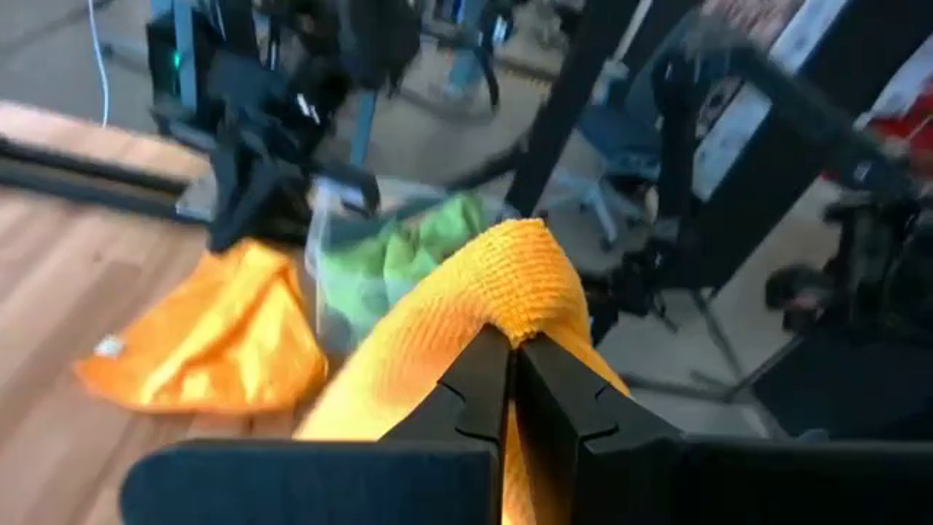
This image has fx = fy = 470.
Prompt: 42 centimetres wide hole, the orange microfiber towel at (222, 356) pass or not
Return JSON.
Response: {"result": true}

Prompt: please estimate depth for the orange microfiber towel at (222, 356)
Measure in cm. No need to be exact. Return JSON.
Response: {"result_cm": 50}

